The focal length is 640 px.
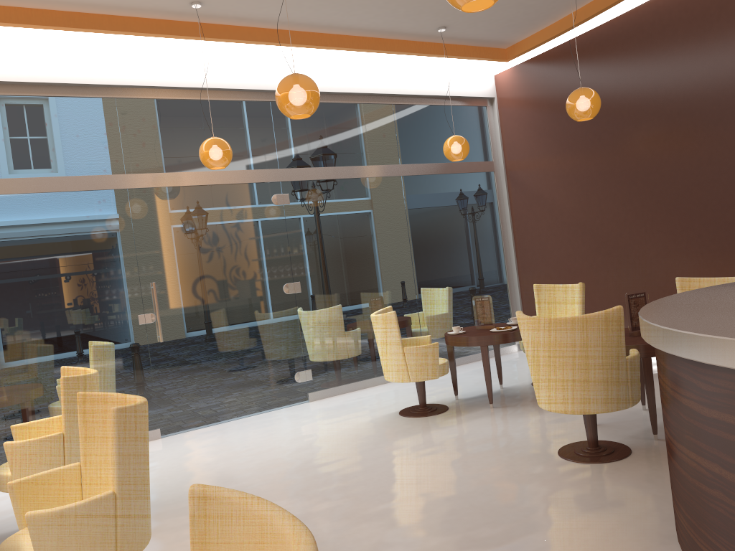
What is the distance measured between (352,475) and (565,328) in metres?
1.80

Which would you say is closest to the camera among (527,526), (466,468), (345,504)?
(527,526)

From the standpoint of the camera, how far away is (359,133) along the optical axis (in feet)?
25.2

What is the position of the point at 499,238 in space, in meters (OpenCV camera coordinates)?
(1.81, -0.51, 8.73)

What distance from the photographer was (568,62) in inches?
299

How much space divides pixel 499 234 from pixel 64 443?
20.5ft

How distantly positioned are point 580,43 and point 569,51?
17 cm

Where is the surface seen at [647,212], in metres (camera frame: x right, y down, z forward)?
(3.04, -0.69, 6.90)

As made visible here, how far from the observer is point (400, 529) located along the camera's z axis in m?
3.51

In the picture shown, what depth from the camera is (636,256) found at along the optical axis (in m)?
7.10

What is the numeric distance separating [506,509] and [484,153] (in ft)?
19.5

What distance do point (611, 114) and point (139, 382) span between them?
5820mm

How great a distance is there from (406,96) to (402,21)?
1304 mm

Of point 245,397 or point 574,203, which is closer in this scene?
point 245,397

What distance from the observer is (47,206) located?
19.4ft

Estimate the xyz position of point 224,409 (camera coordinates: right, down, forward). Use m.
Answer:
(-1.50, 1.40, 6.67)

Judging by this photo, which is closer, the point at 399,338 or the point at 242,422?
the point at 399,338

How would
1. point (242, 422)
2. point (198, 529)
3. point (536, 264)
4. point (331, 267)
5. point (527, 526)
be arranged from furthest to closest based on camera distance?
point (536, 264)
point (331, 267)
point (242, 422)
point (527, 526)
point (198, 529)

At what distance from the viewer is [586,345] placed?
13.0ft

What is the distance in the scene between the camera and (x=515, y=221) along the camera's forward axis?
8.68 metres

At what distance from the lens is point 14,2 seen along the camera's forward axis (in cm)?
531

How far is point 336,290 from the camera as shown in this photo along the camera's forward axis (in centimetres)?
741

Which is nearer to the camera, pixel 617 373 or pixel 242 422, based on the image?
pixel 617 373
